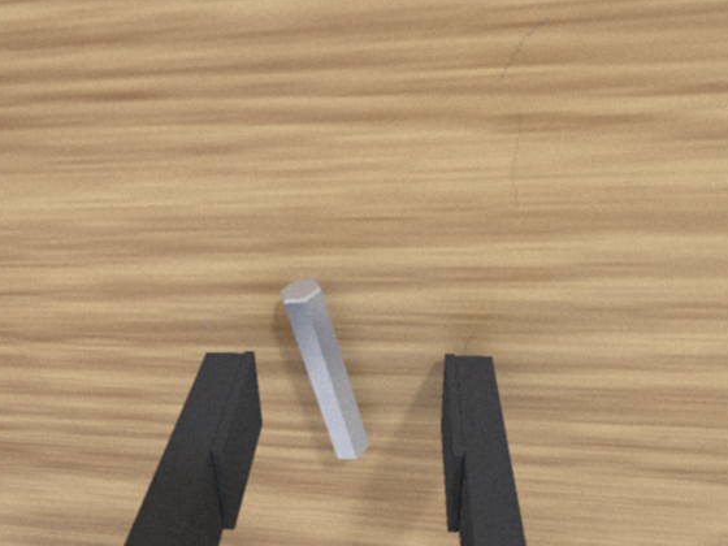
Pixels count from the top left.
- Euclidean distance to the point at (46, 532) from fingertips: 13.0 cm
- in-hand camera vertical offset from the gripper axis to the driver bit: 0.7 cm up
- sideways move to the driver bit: 0.5 cm left
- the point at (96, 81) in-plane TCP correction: 4.3 cm left and 6.2 cm up
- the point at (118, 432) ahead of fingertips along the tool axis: 1.8 cm
